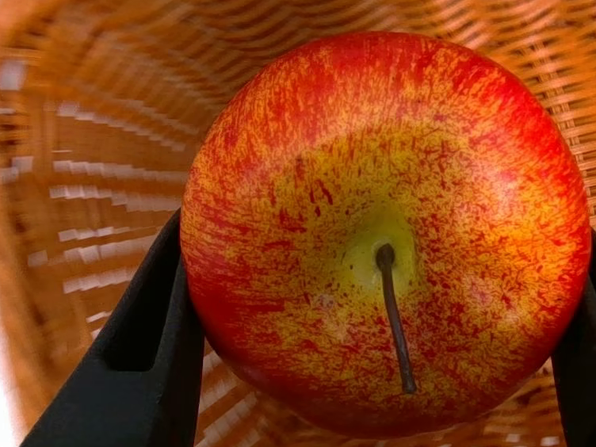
Q: Say which is nearer to the lens: point (10, 445) or point (344, 124).
1: point (344, 124) 2: point (10, 445)
A: 1: point (344, 124)
Q: Can you tell me whether point (150, 2) or point (447, 389) is closer to the camera?
1: point (150, 2) 2: point (447, 389)
A: 2: point (447, 389)
Q: So how far is point (447, 389) from the apple seen at (383, 185)?
1: 2.6 centimeters 2: 3.7 centimeters 3: 1.8 centimeters 4: 1.3 centimeters
A: 2: 3.7 centimeters
